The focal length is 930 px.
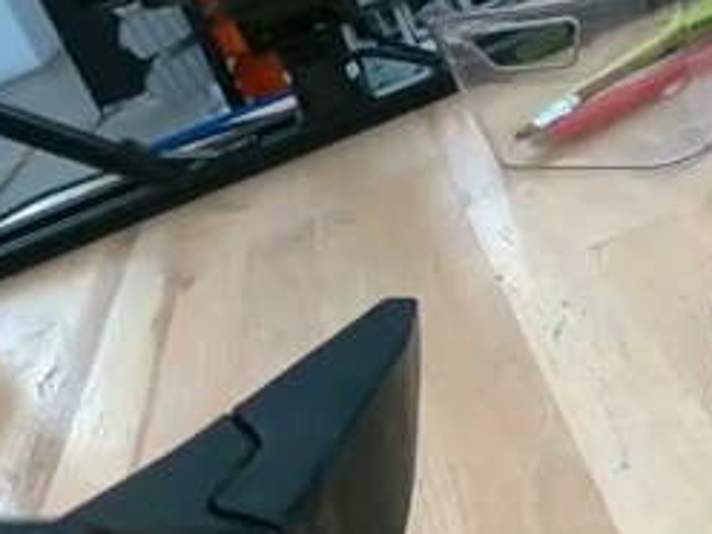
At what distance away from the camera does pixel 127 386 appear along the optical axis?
21.01 inches

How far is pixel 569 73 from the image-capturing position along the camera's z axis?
0.67 m

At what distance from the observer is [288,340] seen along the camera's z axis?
0.50 metres

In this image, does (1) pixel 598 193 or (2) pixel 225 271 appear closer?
(1) pixel 598 193

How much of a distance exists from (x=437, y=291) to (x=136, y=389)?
0.565ft

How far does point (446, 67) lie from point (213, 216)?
8.47 inches

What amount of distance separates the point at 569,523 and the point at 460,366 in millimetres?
114

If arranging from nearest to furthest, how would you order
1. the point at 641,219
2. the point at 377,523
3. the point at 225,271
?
the point at 377,523
the point at 641,219
the point at 225,271

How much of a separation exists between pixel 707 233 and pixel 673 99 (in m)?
0.16

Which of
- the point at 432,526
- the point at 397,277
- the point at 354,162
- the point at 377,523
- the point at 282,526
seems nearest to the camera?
the point at 282,526

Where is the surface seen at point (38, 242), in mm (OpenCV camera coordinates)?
(-247, -21, 773)

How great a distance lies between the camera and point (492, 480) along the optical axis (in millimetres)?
347

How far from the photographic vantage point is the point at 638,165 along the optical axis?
0.50 m

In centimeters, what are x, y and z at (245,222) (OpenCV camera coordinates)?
(-7.6, -3.3, 67.5)

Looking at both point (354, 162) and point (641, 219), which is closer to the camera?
point (641, 219)

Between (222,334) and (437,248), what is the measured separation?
130 millimetres

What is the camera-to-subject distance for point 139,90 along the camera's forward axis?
15.949ft

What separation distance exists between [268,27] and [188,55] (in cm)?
240.7

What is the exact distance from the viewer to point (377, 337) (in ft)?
0.31

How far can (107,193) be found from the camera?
0.80 m

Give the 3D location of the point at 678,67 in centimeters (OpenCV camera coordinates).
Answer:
(20.9, -12.9, 57.7)

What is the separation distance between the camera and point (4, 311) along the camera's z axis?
71.5 centimetres

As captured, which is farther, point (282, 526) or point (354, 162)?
point (354, 162)
